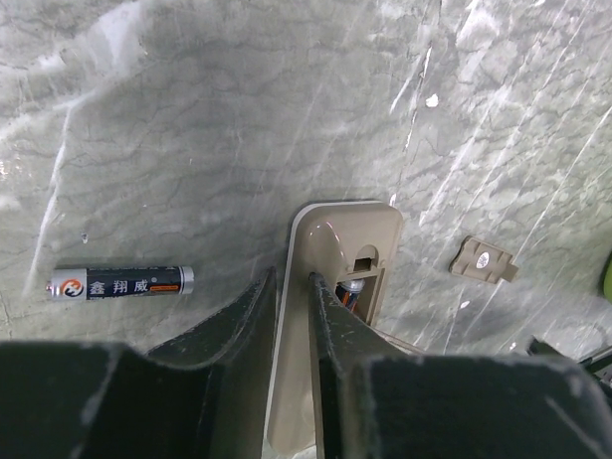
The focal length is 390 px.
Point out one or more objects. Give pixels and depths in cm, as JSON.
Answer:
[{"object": "small tan battery cover", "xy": [482, 259], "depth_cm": 23.5}, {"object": "remote control", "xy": [334, 235], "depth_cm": 15.1}]

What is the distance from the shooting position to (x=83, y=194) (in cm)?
11.5

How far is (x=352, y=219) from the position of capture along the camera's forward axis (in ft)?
0.505

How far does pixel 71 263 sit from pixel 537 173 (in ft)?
0.791

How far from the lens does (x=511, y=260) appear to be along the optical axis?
25.7 centimetres

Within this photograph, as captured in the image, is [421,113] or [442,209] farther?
[442,209]

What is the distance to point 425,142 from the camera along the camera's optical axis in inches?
6.85

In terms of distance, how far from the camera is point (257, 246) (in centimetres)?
15.3

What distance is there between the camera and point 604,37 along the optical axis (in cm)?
20.6

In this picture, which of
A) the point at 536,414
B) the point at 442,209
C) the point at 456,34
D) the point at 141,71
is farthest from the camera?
the point at 442,209

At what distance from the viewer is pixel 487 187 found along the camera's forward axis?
8.28 inches

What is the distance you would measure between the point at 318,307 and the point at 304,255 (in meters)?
0.050

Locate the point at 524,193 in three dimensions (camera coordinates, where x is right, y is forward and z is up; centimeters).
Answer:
(13.1, 23.1, 2.2)

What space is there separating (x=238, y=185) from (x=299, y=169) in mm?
24

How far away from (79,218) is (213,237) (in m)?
0.043

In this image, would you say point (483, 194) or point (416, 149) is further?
point (483, 194)

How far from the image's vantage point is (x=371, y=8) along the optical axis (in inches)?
5.32

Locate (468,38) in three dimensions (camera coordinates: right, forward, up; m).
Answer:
(0.068, 0.162, 0.080)
